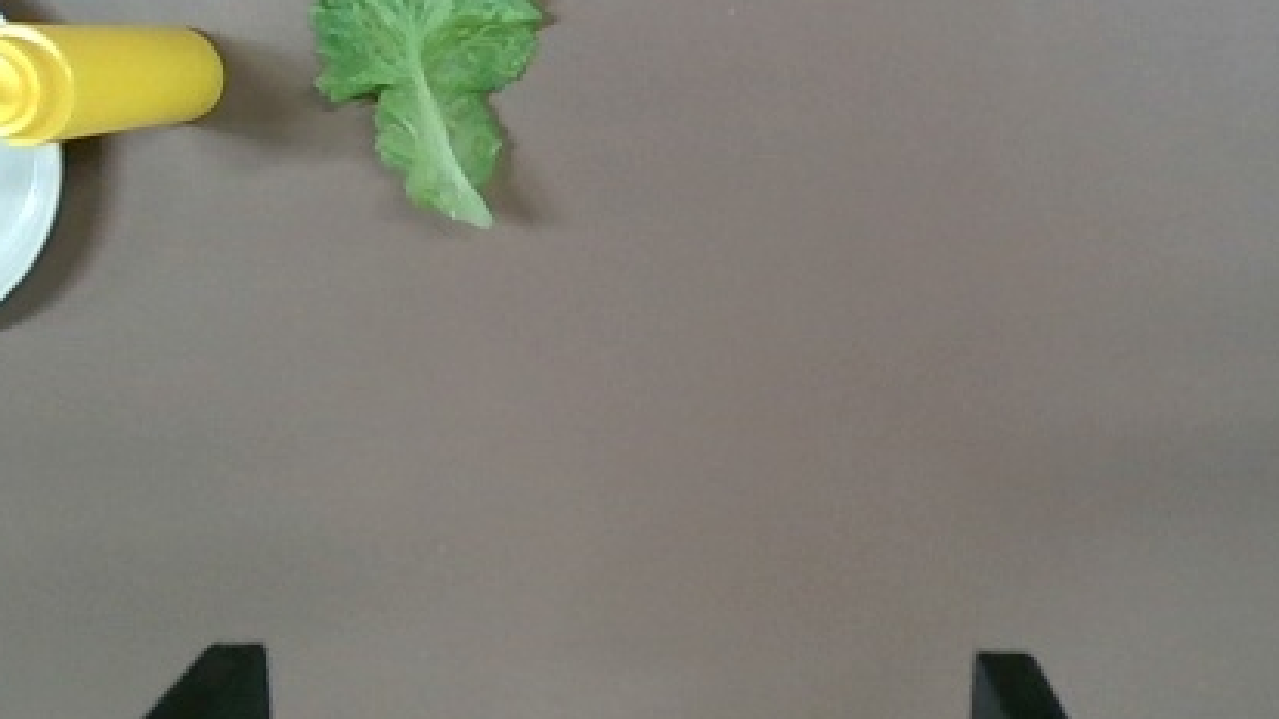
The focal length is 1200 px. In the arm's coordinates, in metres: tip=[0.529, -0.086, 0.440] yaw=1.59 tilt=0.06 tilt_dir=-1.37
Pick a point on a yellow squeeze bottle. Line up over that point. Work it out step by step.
Yellow squeeze bottle: at (32, 85)
Going straight down, the gripper lands at: (730, 252)
Error right in the picture ≈ -0.260 m
Error up in the picture ≈ 0.085 m
Picture right, in the arm's axes = (cos(yaw), sin(yaw)) = (cos(1.59), sin(1.59)) = (-0.019, 1.000)
Picture up, in the arm's axes = (-sin(yaw), cos(yaw)) = (-1.000, -0.019)
Move = error right · picture right + error up · picture up = -0.260 · (-0.019, 1.000) + 0.085 · (-1.000, -0.019) = (-0.080, -0.262) m
New position = tip + move = (0.529, -0.086) + (-0.080, -0.262) = (0.449, -0.348) m
Length of the move = √((-0.080)² + (-0.262)²) = 0.274 m
Lined up to begin with (within 0.02 m)? 0.274 ≥ 0.02, so no
